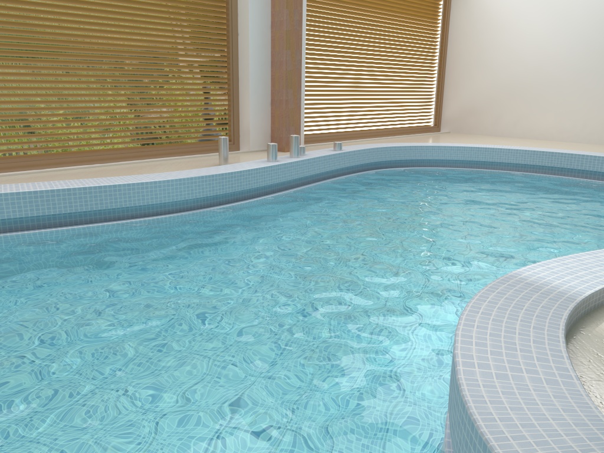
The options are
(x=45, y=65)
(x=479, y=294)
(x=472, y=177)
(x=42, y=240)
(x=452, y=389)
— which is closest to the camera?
(x=452, y=389)

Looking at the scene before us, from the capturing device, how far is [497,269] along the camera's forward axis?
3.45 metres

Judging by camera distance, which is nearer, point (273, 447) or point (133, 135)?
point (273, 447)

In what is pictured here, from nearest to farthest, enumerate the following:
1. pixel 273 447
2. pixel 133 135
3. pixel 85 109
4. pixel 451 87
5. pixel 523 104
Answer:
pixel 273 447 < pixel 85 109 < pixel 133 135 < pixel 523 104 < pixel 451 87

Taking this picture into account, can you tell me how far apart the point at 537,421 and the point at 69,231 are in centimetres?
377

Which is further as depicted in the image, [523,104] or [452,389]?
[523,104]

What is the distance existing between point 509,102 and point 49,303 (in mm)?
9215

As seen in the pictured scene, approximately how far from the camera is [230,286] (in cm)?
308

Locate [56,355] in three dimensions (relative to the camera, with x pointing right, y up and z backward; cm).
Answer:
(-106, -56, -227)

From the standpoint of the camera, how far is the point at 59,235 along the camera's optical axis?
4.06 meters

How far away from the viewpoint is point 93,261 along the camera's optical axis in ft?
11.4

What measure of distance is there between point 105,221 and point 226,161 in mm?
1792

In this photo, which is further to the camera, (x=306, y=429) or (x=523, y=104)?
(x=523, y=104)

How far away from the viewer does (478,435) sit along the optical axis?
1293 millimetres

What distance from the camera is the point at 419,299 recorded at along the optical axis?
9.63 ft

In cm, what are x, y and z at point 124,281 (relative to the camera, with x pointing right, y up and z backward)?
(-106, -33, -314)

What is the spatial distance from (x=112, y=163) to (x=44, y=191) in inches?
77.5

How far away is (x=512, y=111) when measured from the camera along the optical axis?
32.3 ft

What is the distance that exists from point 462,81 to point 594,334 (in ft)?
30.6

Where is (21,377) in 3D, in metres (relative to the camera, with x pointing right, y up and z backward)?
(-1.13, -0.61, -2.10)

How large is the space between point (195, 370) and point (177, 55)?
5.35 meters

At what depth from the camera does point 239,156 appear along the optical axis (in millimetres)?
6713

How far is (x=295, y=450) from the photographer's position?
1709mm
